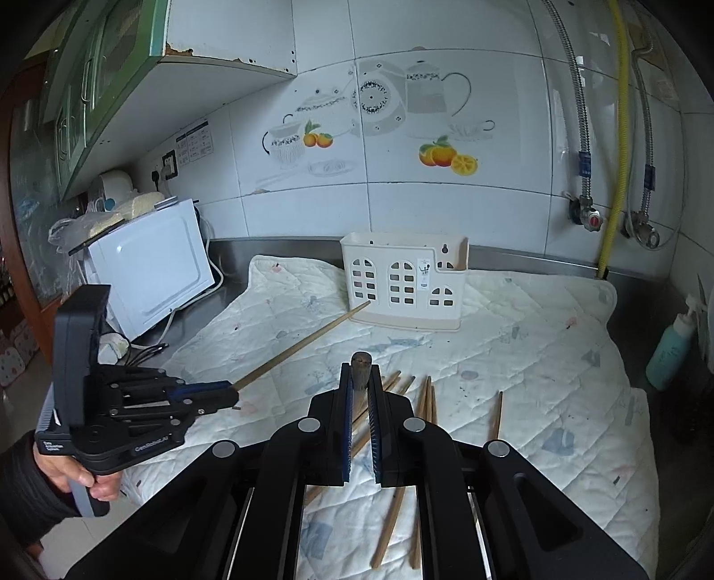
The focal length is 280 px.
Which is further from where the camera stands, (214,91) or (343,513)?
(214,91)

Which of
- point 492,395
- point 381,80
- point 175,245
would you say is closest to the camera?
point 492,395

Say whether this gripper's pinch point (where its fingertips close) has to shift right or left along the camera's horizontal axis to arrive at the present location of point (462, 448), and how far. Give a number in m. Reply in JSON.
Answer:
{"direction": "right", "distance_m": 0.029}

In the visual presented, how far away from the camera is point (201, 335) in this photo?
0.478 metres

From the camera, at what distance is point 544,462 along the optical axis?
20.2 cm

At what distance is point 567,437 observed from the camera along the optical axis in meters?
0.217

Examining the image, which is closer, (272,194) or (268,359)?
(268,359)

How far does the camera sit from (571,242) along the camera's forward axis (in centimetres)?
36.4

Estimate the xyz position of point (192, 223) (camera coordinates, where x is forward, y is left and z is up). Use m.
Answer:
(0.570, 0.404, 0.197)

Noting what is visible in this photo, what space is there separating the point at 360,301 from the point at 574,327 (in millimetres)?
396

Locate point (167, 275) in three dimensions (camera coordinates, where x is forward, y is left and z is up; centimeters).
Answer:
(53.4, 44.4, 6.6)

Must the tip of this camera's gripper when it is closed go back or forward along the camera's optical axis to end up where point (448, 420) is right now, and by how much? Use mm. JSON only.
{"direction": "forward", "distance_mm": 152}

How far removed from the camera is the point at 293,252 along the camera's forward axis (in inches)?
23.16

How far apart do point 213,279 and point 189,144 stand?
0.402 m

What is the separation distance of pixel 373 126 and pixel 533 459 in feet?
1.764

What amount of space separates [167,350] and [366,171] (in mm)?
526

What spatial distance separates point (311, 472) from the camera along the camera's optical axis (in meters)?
0.062

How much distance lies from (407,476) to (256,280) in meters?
0.635

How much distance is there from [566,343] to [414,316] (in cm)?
26.8

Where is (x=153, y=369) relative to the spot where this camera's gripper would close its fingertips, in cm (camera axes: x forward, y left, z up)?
(6.6, 18.6, -2.4)

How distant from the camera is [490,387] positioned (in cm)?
31.3

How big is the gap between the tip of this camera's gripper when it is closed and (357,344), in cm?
29.3

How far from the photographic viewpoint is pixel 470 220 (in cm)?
43.1

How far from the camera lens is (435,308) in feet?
1.359

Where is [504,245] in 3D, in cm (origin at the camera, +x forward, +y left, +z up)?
(42.6, -26.1, 10.3)

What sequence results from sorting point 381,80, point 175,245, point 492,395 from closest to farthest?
point 492,395
point 381,80
point 175,245

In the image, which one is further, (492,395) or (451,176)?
(451,176)
